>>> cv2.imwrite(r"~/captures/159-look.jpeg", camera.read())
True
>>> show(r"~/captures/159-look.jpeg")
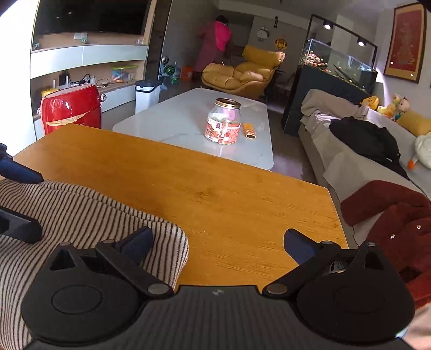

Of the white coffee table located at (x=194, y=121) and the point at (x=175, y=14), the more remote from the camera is the point at (x=175, y=14).
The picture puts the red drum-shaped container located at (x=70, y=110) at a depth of 0.506 metres.
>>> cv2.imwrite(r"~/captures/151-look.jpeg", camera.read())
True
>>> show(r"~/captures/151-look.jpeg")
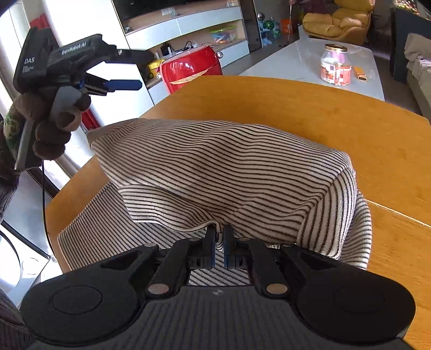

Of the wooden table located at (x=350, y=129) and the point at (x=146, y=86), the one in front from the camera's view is the wooden table located at (x=350, y=129).
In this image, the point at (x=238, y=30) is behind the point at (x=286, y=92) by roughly 1.795 metres.
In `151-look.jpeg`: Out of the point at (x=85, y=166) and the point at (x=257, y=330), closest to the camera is the point at (x=257, y=330).
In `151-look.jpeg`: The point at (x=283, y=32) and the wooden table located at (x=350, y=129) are 4.408 metres apart.
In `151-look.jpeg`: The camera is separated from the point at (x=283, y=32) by 3.165 metres.
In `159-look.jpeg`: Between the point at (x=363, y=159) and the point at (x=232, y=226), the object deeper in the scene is the point at (x=363, y=159).
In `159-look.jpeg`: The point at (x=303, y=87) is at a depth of 1.928 metres.
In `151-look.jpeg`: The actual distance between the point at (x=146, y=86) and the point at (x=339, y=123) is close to 1.670 metres.
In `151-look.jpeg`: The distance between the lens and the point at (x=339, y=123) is 0.255 metres.
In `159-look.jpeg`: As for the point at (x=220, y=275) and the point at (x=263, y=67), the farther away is the point at (x=263, y=67).
